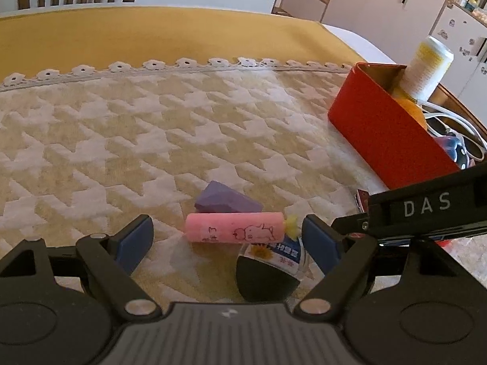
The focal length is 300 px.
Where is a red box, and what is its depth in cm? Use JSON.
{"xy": [383, 131], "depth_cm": 23.6}
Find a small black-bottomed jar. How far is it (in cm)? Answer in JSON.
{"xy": [271, 267], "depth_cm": 14.6}
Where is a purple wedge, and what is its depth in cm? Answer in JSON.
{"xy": [223, 199], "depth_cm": 17.4}
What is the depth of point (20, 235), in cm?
13.4
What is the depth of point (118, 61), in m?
0.273
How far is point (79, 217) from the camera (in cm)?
15.4
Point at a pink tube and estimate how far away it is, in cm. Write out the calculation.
Position in the image: (235, 227)
Edge pixels: (185, 227), (285, 227)
Size in pixels = 285 - 185 = 100 px
Real size: about 5.3 cm
Depth = focal length * real size / size in pixels = 300 * 5.3 / 100 = 15.9 cm
